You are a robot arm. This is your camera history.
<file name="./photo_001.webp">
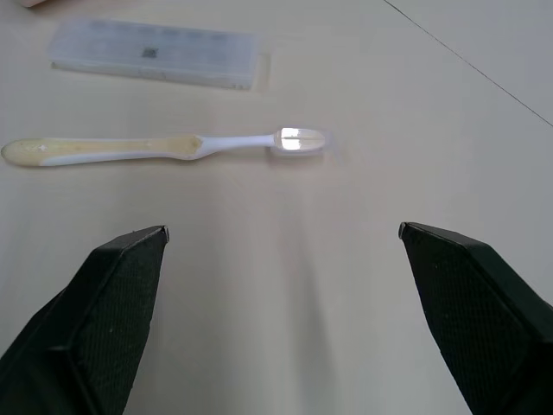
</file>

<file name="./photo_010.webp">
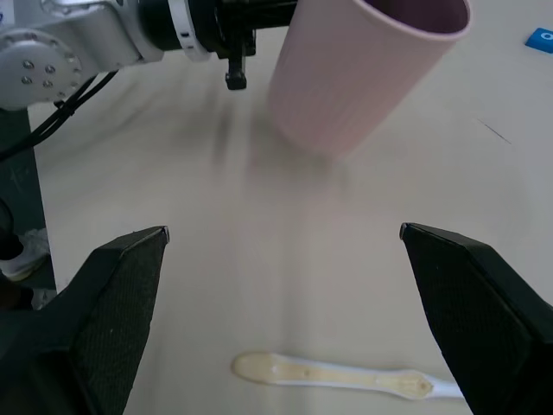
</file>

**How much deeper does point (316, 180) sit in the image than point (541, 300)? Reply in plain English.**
From the viewpoint, point (316, 180) is farther than point (541, 300) by approximately 22.8 cm.

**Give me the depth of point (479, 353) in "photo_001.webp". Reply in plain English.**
From where the picture was taken, point (479, 353) in "photo_001.webp" is about 6.7 cm away.

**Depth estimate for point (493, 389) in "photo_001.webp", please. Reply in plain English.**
The picture puts point (493, 389) in "photo_001.webp" at a depth of 6.3 cm.

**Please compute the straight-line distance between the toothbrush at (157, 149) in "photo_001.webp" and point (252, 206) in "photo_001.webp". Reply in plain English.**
The segment joining the toothbrush at (157, 149) in "photo_001.webp" and point (252, 206) in "photo_001.webp" has a length of 6.5 cm.

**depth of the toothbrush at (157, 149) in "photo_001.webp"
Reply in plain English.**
The toothbrush at (157, 149) in "photo_001.webp" appears at a camera distance of 19.7 cm.

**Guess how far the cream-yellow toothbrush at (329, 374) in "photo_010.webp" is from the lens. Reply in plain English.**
The distance from the camera to the cream-yellow toothbrush at (329, 374) in "photo_010.webp" is 21.5 cm.

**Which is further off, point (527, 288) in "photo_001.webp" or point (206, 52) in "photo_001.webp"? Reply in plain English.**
In terms of distance to the camera, between point (527, 288) in "photo_001.webp" and point (206, 52) in "photo_001.webp" the larger belongs to point (206, 52) in "photo_001.webp".

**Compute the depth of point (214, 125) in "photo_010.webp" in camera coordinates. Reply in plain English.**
The camera sees point (214, 125) in "photo_010.webp" at a depth of 31.1 cm.

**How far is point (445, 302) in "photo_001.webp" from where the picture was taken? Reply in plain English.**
Point (445, 302) in "photo_001.webp" appears at a camera distance of 7.8 cm.

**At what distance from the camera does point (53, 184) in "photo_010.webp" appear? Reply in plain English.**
The z-distance from the camera to point (53, 184) in "photo_010.webp" is 27.0 cm.

